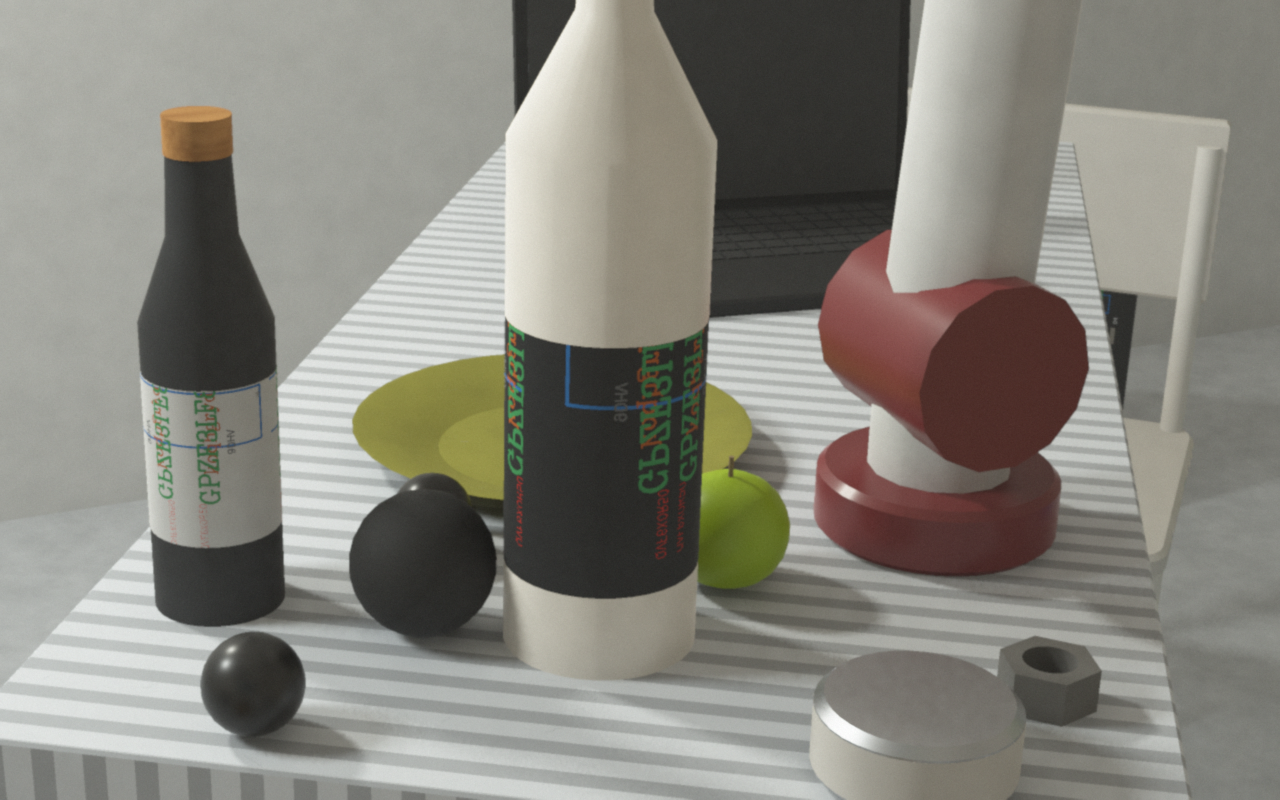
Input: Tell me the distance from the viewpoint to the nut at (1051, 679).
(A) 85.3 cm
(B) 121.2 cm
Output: (A)
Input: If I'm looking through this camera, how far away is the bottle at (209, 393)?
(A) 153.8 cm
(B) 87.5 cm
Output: (B)
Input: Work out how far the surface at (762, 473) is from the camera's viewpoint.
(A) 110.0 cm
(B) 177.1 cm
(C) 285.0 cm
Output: (A)
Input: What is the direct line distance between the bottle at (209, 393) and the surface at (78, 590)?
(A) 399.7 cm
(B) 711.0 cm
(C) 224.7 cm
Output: (C)
